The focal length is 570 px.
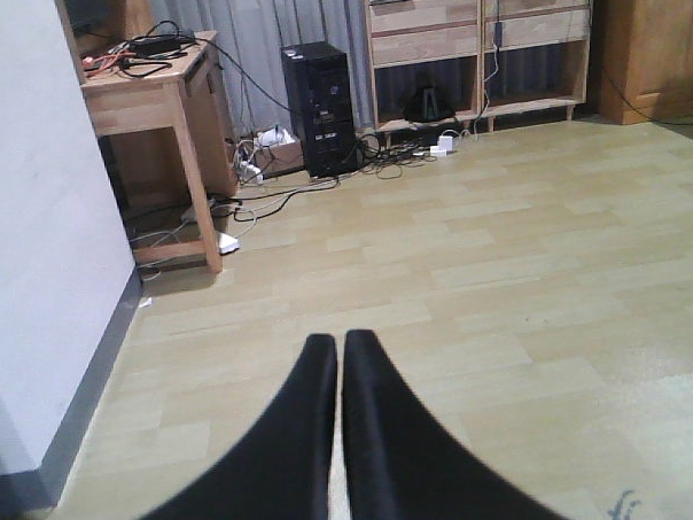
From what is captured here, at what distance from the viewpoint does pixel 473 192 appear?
8.195ft

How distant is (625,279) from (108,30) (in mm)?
2451

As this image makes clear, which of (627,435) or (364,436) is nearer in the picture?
(364,436)

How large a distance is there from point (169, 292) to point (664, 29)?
2687 millimetres

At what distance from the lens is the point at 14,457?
117.8 centimetres

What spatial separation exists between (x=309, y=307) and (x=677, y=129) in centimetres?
225.0

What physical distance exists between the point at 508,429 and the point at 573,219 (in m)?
1.124

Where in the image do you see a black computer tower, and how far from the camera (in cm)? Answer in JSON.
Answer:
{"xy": [320, 105], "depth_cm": 269.1}

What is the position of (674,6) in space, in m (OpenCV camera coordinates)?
(1.616, -1.254, 2.790)

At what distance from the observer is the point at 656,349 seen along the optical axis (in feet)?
4.889

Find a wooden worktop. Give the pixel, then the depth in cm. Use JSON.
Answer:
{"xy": [147, 92], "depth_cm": 178.7}

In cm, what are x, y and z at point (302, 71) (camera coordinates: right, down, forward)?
(-20.6, -87.5, 260.6)

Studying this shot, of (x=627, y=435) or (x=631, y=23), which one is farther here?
(x=631, y=23)

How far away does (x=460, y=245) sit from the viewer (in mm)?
2086

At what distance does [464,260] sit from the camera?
1.988 m

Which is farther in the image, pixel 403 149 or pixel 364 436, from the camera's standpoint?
pixel 403 149

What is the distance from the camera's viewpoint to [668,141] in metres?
2.775

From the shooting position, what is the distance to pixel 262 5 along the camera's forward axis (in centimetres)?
309.6

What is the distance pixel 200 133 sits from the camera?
8.556 ft
